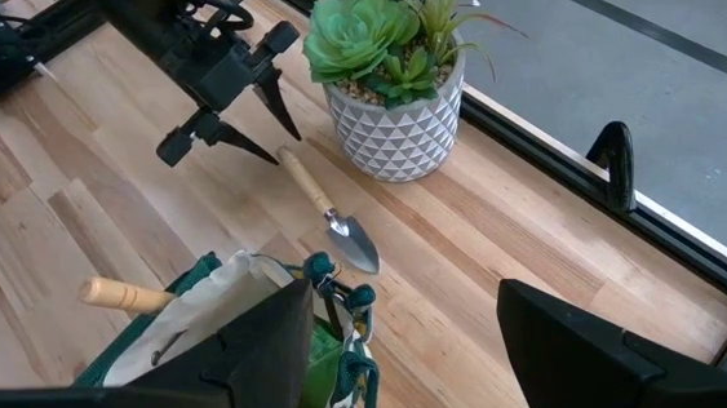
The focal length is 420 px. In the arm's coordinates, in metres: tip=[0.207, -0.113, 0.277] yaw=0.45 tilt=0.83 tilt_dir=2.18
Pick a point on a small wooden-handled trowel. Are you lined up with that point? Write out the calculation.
Small wooden-handled trowel: pixel (353, 242)
Where the gripper would land if lowered straight down: (438, 388)
Gap right in the image ≈ -0.078 m
Gap up in the image ≈ 0.141 m
Image right, in the arm's axes = (cos(yaw), sin(yaw)) = (cos(0.45), sin(0.45)) = (0.900, 0.435)
Image up, in the arm's axes = (-sin(yaw), cos(yaw)) = (-0.435, 0.900)
Move = gap right × image right + gap up × image up = -0.078 × (0.900, 0.435) + 0.141 × (-0.435, 0.900) = (-0.132, 0.093) m
Goal = tip + move = (0.207, -0.113) + (-0.132, 0.093) = (0.075, -0.020) m
Distance to move = √((-0.132)² + 0.093²) = 0.161 m
Lined up (within 0.02 m)? 0.161 ≥ 0.02, so no
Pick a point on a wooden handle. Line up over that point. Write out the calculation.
Wooden handle: pixel (297, 171)
Where the gripper would land if lowered straight down: (438, 388)
Gap right in the image ≈ -0.141 m
Gap up in the image ≈ 0.226 m
Image right, in the arm's axes = (cos(yaw), sin(yaw)) = (cos(0.45), sin(0.45)) = (0.900, 0.435)
Image up, in the arm's axes = (-sin(yaw), cos(yaw)) = (-0.435, 0.900)
Move = gap right × image right + gap up × image up = -0.141 × (0.900, 0.435) + 0.226 × (-0.435, 0.900) = (-0.225, 0.142) m
Goal = tip + move = (0.207, -0.113) + (-0.225, 0.142) = (-0.018, 0.029) m
Distance to move = √((-0.225)² + 0.142²) = 0.266 m
Lined up already (within 0.02 m)? 0.266 ≥ 0.02, so no
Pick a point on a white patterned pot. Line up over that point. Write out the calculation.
White patterned pot: pixel (398, 140)
Where the gripper would land if lowered straight down: (438, 388)
Gap right in the image ≈ -0.022 m
Gap up in the image ≈ 0.201 m
Image right, in the arm's axes = (cos(yaw), sin(yaw)) = (cos(0.45), sin(0.45)) = (0.900, 0.435)
Image up, in the arm's axes = (-sin(yaw), cos(yaw)) = (-0.435, 0.900)
Move = gap right × image right + gap up × image up = -0.022 × (0.900, 0.435) + 0.201 × (-0.435, 0.900) = (-0.107, 0.171) m
Goal = tip + move = (0.207, -0.113) + (-0.107, 0.171) = (0.100, 0.058) m
Distance to move = √((-0.107)² + 0.171²) = 0.202 m
Lined up already (within 0.02 m)? 0.202 ≥ 0.02, so no
